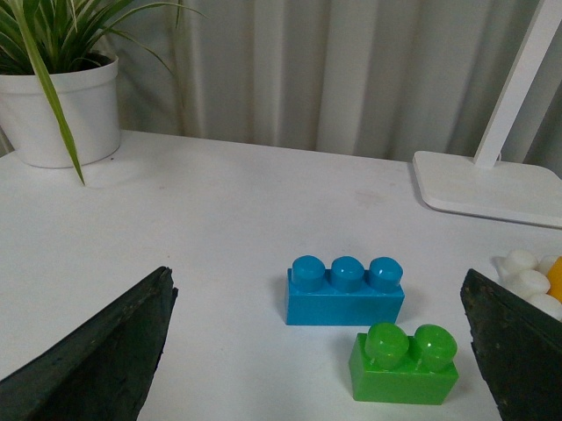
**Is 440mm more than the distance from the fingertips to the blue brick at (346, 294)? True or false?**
True.

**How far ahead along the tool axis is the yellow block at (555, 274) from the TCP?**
180mm.

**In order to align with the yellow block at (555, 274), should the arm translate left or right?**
Right.

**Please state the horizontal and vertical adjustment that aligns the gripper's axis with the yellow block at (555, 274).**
Right: 253mm and down: 148mm.

